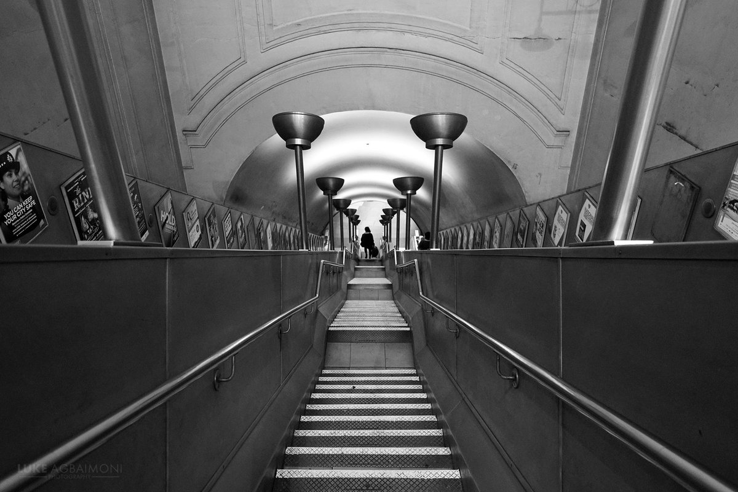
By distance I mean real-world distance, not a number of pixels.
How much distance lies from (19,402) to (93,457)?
0.32m

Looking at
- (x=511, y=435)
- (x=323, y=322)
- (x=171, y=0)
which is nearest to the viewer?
(x=511, y=435)

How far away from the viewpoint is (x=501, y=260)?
242cm

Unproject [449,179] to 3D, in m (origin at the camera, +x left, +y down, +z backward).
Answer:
(-2.42, -2.01, -14.41)

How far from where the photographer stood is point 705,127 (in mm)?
6352

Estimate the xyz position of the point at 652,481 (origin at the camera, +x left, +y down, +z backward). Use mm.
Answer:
(-668, 556, -1133)

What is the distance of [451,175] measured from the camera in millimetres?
13984

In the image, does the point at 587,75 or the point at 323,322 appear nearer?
the point at 323,322

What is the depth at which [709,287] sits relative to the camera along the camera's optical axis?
96 cm

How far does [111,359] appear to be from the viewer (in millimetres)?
1262

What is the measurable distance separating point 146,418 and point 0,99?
5.91 metres

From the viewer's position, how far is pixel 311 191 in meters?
18.6

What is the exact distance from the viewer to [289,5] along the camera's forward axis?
31.5 ft

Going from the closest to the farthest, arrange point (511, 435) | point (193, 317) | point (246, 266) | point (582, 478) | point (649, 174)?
point (582, 478) → point (193, 317) → point (511, 435) → point (246, 266) → point (649, 174)

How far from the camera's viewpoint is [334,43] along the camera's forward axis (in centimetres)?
991

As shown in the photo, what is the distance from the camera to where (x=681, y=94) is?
265 inches

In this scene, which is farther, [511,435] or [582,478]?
[511,435]

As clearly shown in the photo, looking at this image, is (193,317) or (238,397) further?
(238,397)

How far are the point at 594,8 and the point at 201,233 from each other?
8284mm

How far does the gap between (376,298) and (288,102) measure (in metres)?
4.61

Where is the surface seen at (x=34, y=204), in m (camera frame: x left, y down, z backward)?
(2.05, -0.25, -2.95)

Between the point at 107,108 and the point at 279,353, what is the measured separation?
219 cm

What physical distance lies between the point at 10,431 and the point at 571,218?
520 cm
